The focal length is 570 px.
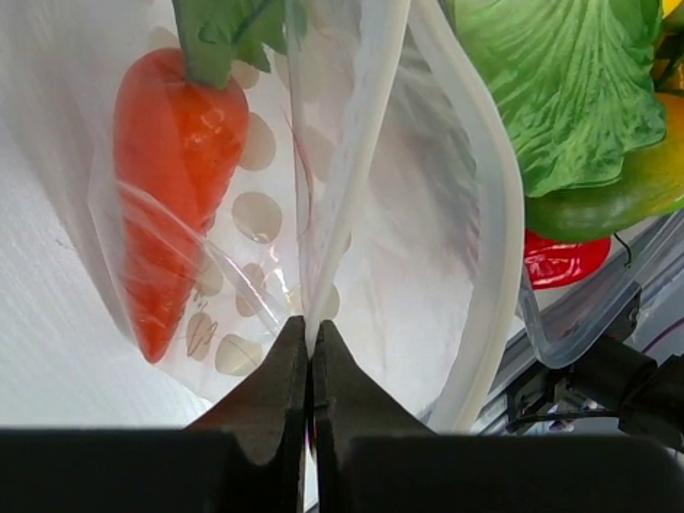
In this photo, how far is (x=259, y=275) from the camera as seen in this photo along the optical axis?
0.942 ft

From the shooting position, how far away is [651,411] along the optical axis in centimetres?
48.3

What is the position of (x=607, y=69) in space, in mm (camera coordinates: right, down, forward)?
(109, -77, 234)

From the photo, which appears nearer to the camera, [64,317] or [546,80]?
[546,80]

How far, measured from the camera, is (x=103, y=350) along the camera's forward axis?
0.264m

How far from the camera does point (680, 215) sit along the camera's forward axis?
60.6cm

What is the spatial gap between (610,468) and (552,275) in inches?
13.54

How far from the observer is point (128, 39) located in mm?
221

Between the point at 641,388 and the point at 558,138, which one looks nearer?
the point at 558,138

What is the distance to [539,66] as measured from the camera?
221 mm

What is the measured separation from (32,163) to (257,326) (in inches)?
5.40

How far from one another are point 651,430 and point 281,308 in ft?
1.199

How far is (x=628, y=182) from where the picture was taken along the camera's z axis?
0.292m

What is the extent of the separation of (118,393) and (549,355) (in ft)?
0.829

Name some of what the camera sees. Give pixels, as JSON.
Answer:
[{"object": "bag", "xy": [342, 121]}, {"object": "whitish zipper strip", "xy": [495, 215]}]

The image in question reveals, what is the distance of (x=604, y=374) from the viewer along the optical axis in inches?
20.66

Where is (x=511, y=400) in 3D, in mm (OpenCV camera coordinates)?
(155, 131, 520)

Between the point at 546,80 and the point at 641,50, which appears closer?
the point at 546,80
